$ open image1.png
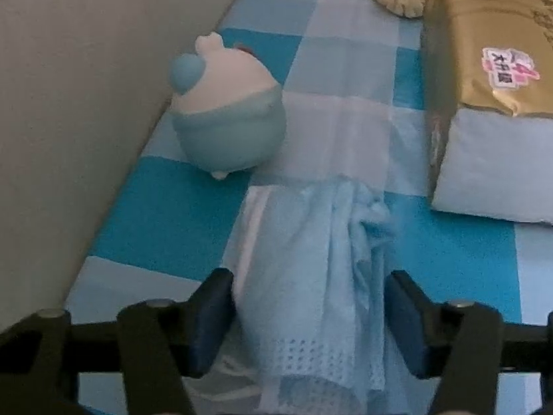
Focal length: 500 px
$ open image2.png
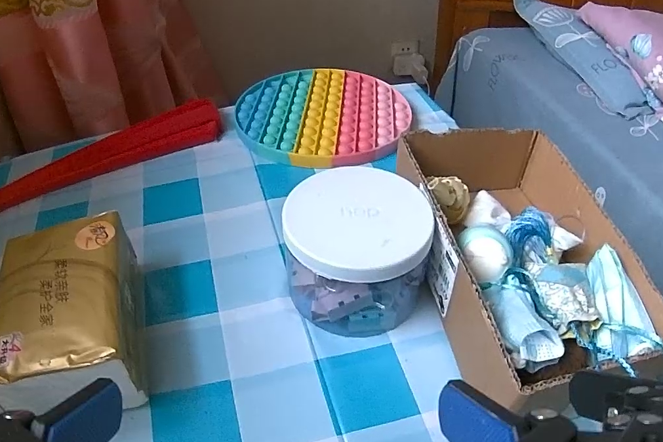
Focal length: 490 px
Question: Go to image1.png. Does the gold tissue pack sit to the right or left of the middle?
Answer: right

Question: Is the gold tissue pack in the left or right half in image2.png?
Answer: left

